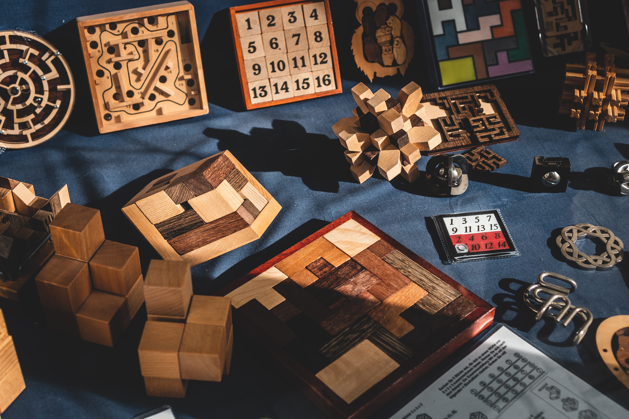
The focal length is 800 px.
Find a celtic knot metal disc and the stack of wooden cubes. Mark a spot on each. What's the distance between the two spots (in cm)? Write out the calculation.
Celtic knot metal disc: pixel (585, 259), depth ≈ 68.6 cm
Stack of wooden cubes: pixel (89, 279), depth ≈ 62.8 cm
Gap across the image ≈ 41.1 cm
Depth gap = 68.6 - 62.8 = 5.8 cm
Distance = sqrt(gap across the image^2 + depth gap^2) = sqrt(41.1^2 + 5.8^2) = 41.5 cm
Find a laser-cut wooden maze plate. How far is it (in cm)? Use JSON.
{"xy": [469, 118], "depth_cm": 80.7}
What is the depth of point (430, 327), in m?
0.626
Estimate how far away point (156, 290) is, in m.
0.577
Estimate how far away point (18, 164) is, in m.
0.765
